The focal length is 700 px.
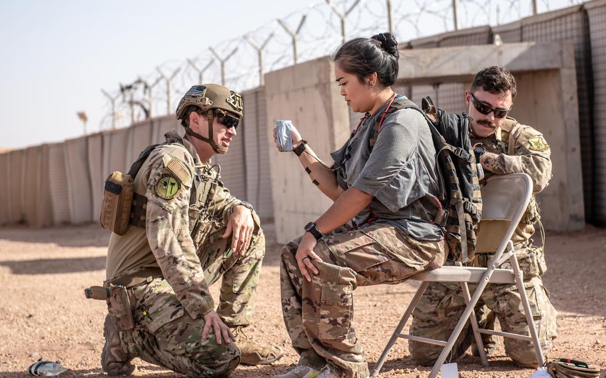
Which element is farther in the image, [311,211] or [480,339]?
[311,211]

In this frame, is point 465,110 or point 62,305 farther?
point 465,110

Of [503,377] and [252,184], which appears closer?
[503,377]

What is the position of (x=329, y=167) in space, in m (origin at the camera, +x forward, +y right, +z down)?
(3.39, 0.13, -0.10)

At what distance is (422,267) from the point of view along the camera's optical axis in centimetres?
291

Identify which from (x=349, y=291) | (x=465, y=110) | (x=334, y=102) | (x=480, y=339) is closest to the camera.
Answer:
(x=349, y=291)

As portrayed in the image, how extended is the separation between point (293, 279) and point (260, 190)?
9.29 m

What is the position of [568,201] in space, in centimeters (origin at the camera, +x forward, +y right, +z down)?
(869, 330, 16)

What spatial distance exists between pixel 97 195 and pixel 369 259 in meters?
16.9

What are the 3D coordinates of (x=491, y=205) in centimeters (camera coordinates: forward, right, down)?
(339, 91, 8)

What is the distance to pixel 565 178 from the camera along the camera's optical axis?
8.70m

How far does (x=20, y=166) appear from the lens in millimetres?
21375

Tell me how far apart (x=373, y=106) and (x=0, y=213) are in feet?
70.6

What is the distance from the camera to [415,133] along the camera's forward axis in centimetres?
292

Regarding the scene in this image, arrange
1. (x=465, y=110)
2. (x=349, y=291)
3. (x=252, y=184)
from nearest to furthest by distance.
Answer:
(x=349, y=291) → (x=465, y=110) → (x=252, y=184)

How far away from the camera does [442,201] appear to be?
3.05 m

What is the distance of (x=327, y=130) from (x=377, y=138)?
17.9 ft

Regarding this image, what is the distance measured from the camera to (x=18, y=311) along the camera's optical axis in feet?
20.0

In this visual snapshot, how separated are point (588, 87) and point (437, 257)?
23.0 ft

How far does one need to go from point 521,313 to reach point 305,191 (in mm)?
5545

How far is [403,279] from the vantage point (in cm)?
299

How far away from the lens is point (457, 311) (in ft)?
12.4

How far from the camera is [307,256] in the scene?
2861 mm
